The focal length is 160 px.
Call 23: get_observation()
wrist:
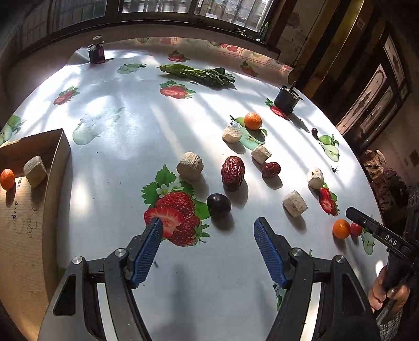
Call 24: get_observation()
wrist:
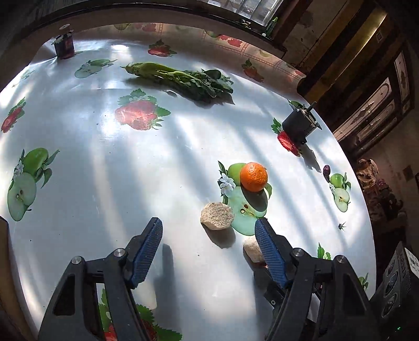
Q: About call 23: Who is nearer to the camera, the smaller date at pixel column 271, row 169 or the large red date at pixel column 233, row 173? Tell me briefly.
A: The large red date sits closer.
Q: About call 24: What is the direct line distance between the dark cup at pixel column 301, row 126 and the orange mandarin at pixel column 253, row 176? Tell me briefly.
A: 0.185 m
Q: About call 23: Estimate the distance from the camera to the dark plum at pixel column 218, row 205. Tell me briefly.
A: Close to 0.161 m.
